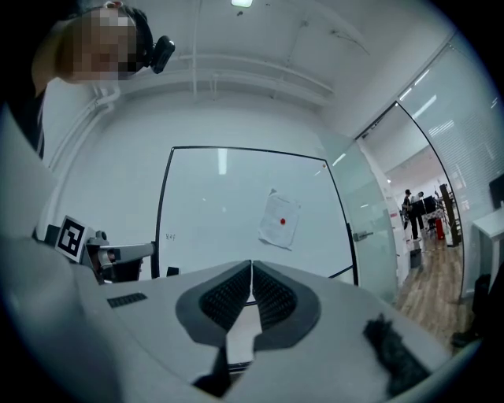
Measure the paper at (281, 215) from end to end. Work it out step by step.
Actual size ≈ 28.4 cm
Endpoints: (273, 244), (287, 196)
Size in pixels = √((287 - 273)² + (244 - 196)²) = 50 px
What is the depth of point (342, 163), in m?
1.010
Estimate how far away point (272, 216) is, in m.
0.626
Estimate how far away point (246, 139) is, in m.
1.209
